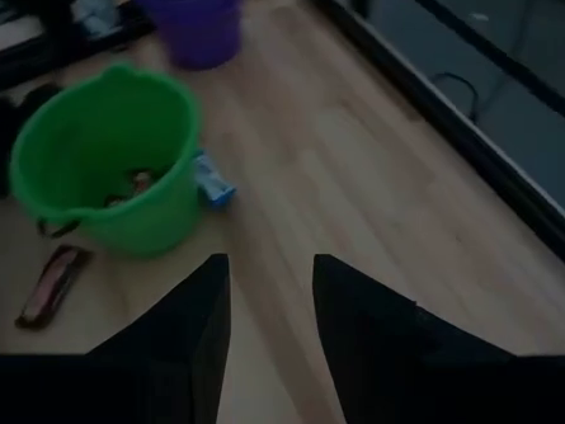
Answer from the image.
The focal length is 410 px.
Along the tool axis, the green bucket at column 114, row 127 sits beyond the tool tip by 333 millimetres.
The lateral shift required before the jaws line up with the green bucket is 137 millimetres to the left.
